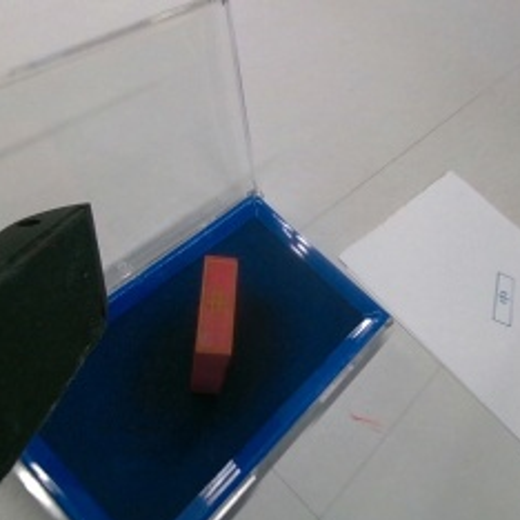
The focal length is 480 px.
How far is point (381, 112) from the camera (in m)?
0.296
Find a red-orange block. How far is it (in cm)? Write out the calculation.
Location: (218, 323)
Edge pixels: (199, 322), (234, 326)
Size in the image = sqrt((234 - 199)^2 + (326 - 322)^2) = 35 px
Actual size ≈ 1.0 cm
Depth = focal length * actual size / size in the image = 480 * 1.0 / 35 = 13.7 cm
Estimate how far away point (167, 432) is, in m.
0.163
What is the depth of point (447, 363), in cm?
21.9
